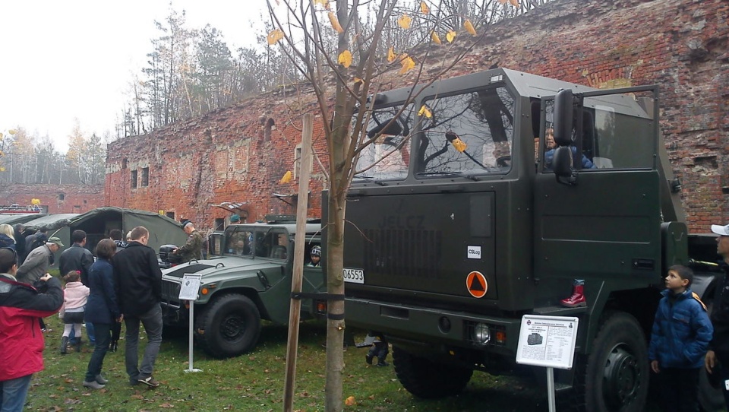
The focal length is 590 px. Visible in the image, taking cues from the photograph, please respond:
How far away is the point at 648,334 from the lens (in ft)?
17.7

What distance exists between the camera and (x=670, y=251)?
4812 millimetres

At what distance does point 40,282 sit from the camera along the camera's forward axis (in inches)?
226

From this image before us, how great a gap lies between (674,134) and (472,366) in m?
6.36

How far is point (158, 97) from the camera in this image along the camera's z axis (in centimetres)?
4138

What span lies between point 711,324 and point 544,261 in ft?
4.38

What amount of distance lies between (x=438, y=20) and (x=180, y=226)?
45.0 feet

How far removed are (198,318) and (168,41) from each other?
36.4 metres

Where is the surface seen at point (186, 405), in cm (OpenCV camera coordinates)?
(-186, 208, 610)

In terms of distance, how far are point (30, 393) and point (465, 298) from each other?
510 centimetres

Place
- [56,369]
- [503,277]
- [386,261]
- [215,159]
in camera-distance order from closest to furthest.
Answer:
1. [503,277]
2. [386,261]
3. [56,369]
4. [215,159]

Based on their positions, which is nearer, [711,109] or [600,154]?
[600,154]

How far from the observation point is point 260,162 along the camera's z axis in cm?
1878

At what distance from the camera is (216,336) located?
8.20 m

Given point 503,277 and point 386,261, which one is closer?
point 503,277

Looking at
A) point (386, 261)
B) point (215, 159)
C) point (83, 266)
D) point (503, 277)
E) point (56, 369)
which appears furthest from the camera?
point (215, 159)

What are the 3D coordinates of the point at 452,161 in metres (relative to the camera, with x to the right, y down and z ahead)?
(0.76, -0.38, 5.05)

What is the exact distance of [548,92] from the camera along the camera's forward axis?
198 inches

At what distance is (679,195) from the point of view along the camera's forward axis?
5969 mm

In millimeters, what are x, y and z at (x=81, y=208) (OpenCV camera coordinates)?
(-23645, 222, 48906)

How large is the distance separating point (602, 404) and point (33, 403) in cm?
560

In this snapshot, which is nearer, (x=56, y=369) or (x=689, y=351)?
(x=689, y=351)

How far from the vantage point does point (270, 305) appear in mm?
8898
